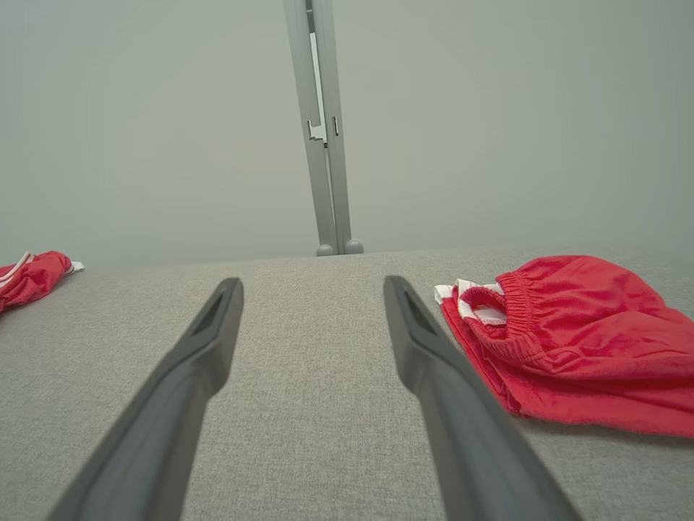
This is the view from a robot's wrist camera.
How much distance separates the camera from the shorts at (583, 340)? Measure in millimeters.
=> 264 millimeters
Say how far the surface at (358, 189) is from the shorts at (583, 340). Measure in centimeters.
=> 51.8 centimeters
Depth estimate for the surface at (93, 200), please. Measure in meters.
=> 0.725 meters
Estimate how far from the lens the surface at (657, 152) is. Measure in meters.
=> 0.682 meters
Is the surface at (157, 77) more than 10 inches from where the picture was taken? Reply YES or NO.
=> YES
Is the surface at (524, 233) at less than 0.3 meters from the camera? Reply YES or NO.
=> NO
